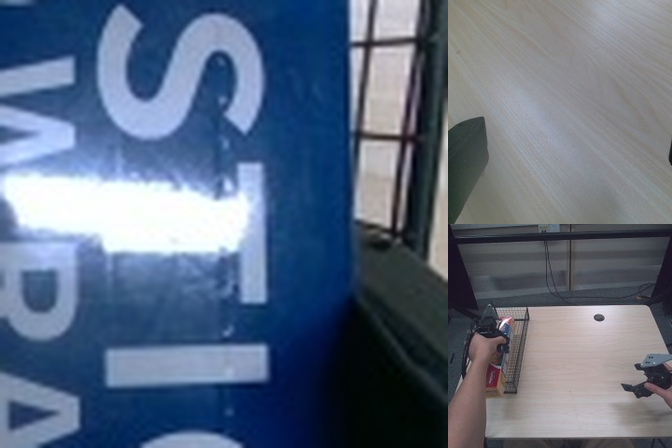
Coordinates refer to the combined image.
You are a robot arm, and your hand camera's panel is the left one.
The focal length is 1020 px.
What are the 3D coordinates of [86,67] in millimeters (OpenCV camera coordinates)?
(-11, -13, 81)

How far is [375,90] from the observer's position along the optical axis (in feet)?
0.760

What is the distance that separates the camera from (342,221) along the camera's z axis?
0.296ft

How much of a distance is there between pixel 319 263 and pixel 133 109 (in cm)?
2.0

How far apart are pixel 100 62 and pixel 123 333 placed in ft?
0.071

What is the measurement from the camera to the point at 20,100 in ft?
0.260

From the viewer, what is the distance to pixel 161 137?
0.275ft

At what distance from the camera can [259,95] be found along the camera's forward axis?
0.087 meters

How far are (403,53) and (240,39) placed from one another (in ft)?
0.490

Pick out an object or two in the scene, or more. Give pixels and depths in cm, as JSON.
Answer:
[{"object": "blue wrap box", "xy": [95, 203], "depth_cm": 8.1}]

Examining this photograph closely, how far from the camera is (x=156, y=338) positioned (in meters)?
0.083

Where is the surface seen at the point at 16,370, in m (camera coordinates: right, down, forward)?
(-0.016, 0.012, 0.078)

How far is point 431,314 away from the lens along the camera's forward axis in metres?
0.089

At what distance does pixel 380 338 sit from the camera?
0.284 feet
